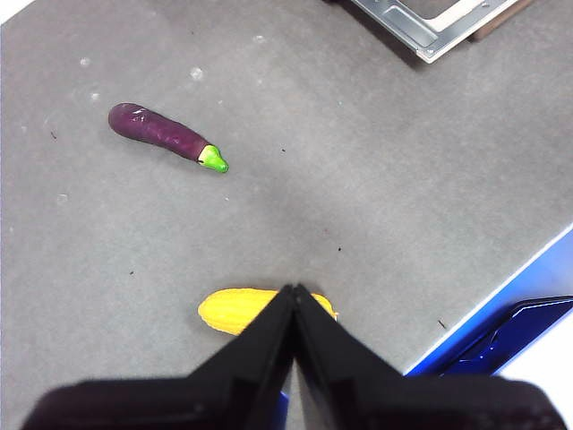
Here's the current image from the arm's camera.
By my estimate, the smooth purple eggplant is 19 inches from the camera.
Straight-line distance, the yellow corn cob seen at (x=229, y=309) to the smooth purple eggplant seen at (x=130, y=120): 10 inches.
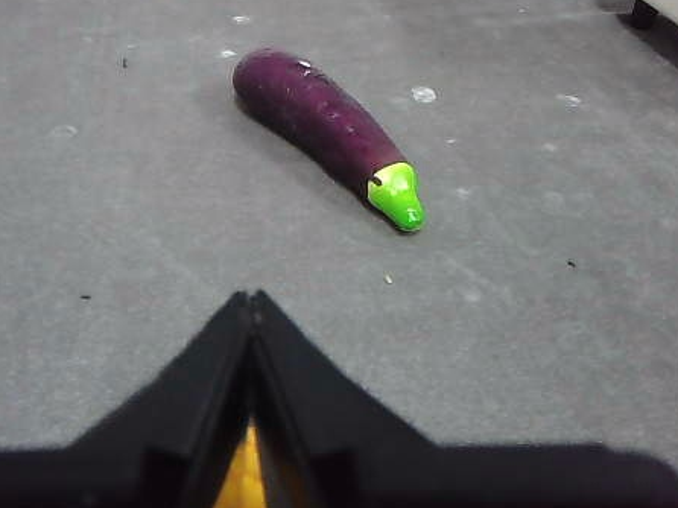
By my estimate, the eggplant is 15 inches from the camera.
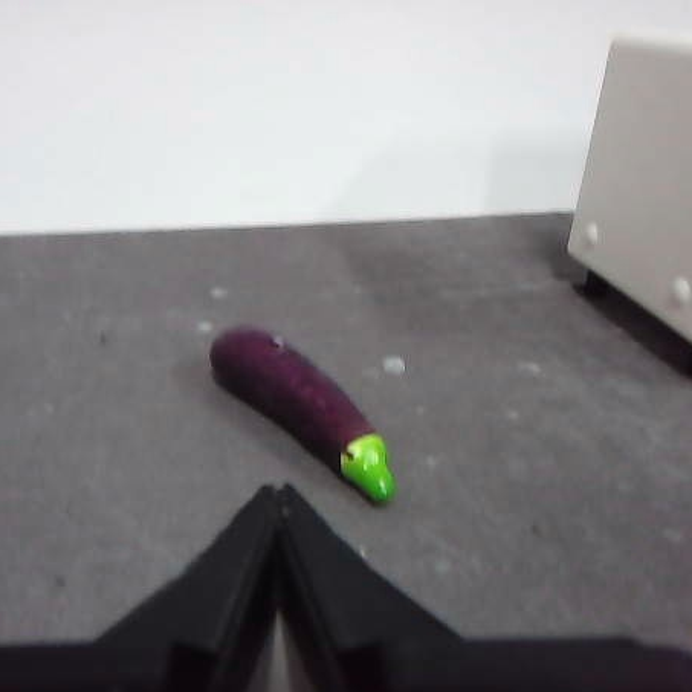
By my estimate, the eggplant is 16 inches from the camera.
